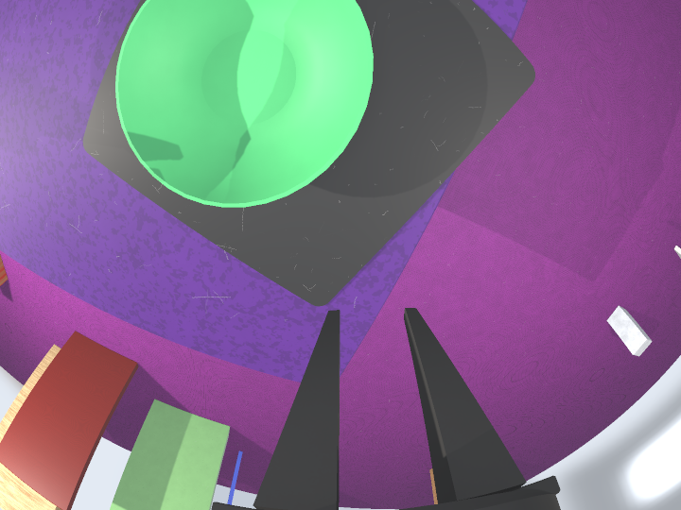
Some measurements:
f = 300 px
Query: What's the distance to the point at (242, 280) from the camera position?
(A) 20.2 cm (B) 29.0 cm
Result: (B)
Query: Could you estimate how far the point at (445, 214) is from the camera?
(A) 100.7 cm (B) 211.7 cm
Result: (A)
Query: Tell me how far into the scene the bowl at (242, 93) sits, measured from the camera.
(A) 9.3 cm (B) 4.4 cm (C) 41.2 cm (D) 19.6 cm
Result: (D)
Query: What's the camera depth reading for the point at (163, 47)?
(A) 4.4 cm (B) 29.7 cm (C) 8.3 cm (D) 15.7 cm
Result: (D)
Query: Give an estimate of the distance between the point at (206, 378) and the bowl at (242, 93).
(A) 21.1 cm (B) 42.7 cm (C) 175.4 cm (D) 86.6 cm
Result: (C)
